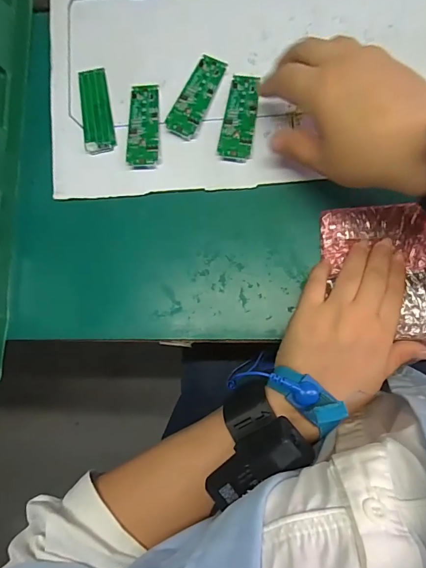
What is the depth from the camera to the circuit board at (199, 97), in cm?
32.4
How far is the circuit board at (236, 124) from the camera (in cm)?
32.1
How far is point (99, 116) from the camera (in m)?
0.330
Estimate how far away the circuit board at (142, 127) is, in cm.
32.7
